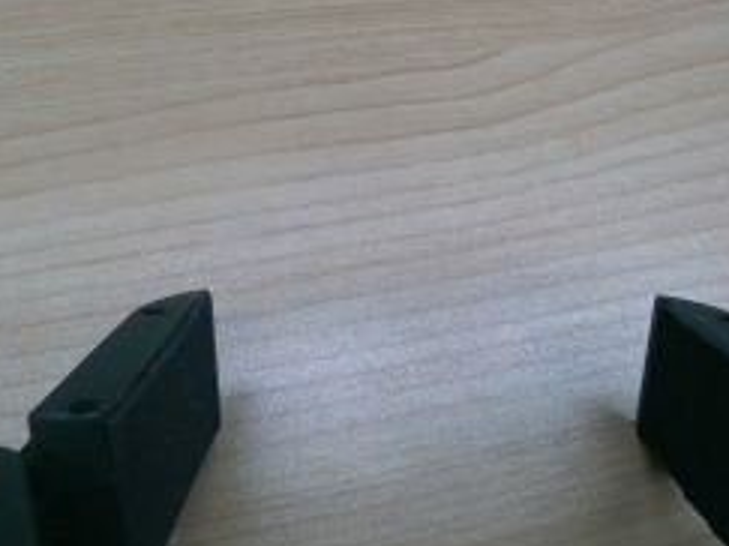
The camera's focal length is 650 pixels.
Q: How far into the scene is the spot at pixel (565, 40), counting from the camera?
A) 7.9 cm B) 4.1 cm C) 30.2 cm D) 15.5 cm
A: D
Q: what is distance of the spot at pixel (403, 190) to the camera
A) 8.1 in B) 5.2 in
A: B
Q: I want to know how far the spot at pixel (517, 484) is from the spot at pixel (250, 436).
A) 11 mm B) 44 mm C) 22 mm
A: B
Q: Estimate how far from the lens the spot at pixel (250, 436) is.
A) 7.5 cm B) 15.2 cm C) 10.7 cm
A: C
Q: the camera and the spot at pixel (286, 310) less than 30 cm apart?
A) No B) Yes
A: B
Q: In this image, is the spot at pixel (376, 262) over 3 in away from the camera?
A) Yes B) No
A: A
